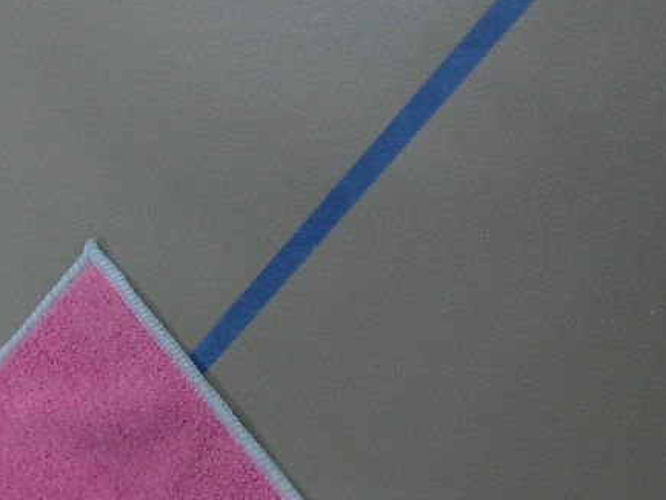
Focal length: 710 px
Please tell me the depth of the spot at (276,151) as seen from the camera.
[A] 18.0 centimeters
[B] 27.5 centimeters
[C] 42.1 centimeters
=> [B]
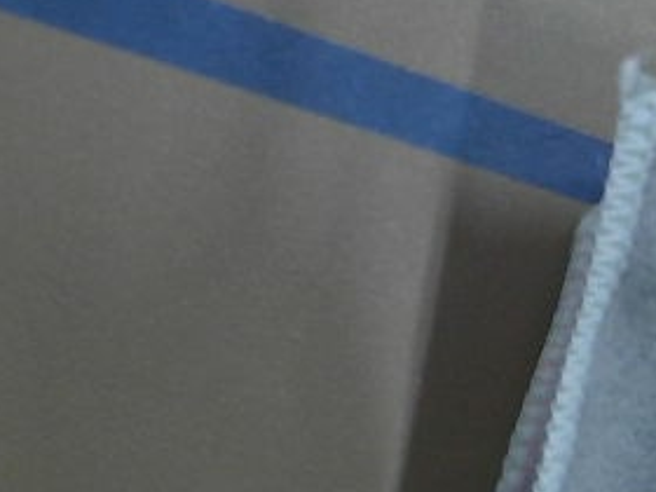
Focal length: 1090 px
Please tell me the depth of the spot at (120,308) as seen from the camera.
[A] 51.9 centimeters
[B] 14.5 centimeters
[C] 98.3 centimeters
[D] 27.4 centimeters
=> [B]
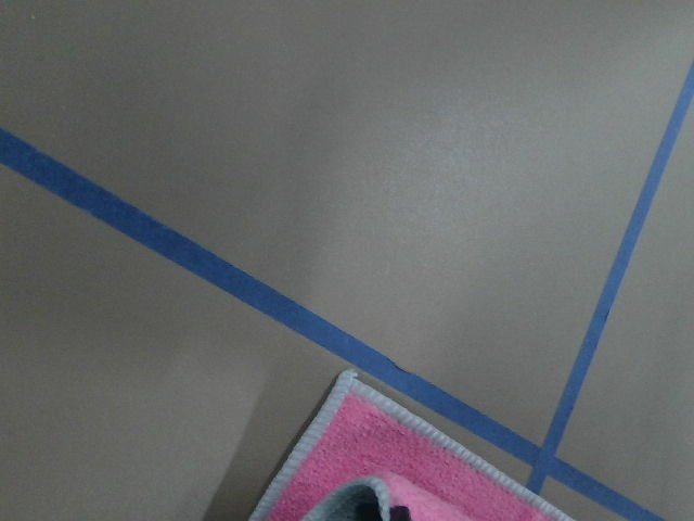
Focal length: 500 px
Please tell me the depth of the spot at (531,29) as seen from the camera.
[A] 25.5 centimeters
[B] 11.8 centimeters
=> [A]
